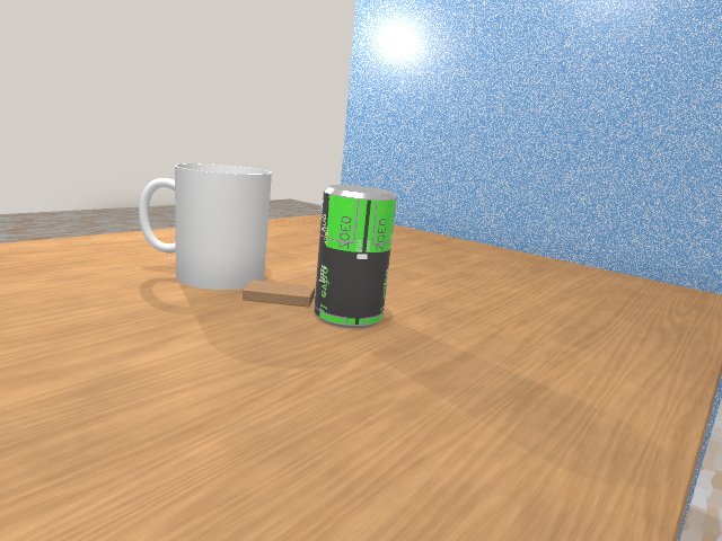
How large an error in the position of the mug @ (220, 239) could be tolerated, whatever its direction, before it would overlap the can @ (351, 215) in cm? 9
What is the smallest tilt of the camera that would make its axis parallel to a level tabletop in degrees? 14
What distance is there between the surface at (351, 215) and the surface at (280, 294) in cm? 12
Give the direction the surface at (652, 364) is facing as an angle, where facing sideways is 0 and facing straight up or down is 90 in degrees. 90
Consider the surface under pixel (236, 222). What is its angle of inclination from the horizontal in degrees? 89
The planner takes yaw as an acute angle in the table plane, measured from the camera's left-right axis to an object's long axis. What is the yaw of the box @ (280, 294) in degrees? 3
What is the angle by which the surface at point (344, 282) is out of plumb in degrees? 0
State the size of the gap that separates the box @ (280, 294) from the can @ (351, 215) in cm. 1
